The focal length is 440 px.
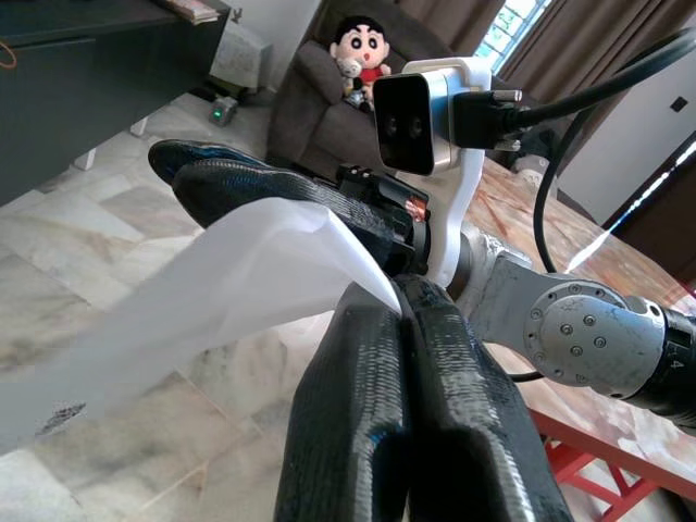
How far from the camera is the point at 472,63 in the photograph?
0.541ft

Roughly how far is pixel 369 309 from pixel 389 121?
0.408 feet

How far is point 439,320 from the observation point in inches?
2.78

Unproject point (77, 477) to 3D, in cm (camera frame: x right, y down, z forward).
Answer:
(-49.9, 40.4, 79.1)

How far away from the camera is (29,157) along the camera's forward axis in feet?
2.785

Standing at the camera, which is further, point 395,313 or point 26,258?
point 26,258

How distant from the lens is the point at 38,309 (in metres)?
0.959

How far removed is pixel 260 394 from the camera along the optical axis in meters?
1.095

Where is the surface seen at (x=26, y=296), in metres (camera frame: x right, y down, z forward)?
(-0.723, 0.089, 0.966)

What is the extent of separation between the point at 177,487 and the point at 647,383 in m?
0.890

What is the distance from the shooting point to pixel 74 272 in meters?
1.074

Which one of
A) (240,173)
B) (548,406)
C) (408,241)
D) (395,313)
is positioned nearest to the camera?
(395,313)

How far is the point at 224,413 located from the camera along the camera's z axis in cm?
100.6

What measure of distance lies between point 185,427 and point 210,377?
14.1 cm

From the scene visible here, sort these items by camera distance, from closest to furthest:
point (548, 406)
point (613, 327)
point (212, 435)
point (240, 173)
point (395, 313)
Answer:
point (395, 313) → point (240, 173) → point (613, 327) → point (548, 406) → point (212, 435)

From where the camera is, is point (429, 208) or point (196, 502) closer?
point (429, 208)

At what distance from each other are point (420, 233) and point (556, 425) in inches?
9.91

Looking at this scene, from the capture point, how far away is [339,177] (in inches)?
7.64

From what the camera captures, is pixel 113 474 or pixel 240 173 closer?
pixel 240 173

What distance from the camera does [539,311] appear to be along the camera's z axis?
0.744 ft

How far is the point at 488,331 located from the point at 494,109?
0.124 meters

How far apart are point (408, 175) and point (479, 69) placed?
0.055 m

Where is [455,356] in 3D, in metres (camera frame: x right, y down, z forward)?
(0.015, 0.014, 0.063)
